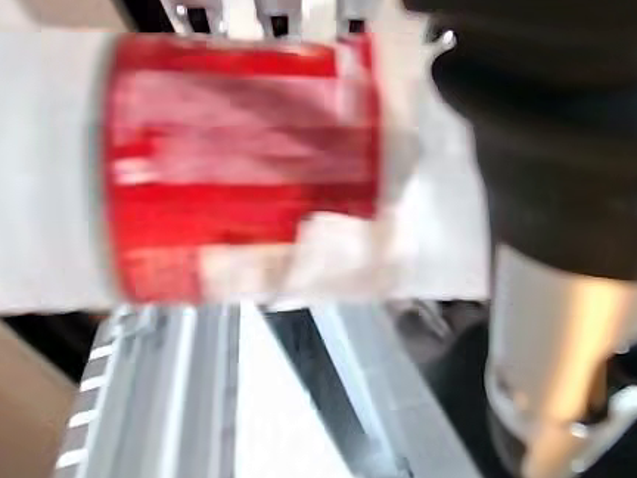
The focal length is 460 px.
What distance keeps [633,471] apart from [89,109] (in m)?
0.171

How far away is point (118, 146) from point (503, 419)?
10.5 cm

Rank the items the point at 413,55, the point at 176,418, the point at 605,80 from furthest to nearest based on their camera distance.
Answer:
the point at 176,418 > the point at 413,55 > the point at 605,80

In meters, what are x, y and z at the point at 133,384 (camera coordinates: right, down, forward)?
(-0.127, 0.099, 0.326)

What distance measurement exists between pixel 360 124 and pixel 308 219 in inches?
0.83

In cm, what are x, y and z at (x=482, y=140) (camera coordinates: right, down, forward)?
(2.3, -1.4, 6.3)

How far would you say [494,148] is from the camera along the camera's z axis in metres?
0.063

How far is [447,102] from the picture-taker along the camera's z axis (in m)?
0.065

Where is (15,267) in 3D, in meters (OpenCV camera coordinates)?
(-0.063, 0.006, 0.098)

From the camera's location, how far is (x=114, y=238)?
0.093 metres

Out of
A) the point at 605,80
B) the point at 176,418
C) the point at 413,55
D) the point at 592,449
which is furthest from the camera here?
the point at 176,418

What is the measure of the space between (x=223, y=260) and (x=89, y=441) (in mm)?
267

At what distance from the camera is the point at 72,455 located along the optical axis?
296mm

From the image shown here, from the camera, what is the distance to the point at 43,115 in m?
0.089

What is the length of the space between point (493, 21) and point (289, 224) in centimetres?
5.3

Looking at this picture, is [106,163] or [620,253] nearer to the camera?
[620,253]

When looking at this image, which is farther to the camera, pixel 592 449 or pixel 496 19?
pixel 592 449

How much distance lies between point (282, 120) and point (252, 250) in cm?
2.7

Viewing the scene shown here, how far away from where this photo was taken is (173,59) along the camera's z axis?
0.090 metres

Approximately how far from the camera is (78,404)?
331mm

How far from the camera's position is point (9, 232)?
95mm

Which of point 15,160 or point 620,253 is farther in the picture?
point 15,160

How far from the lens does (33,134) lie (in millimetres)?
89
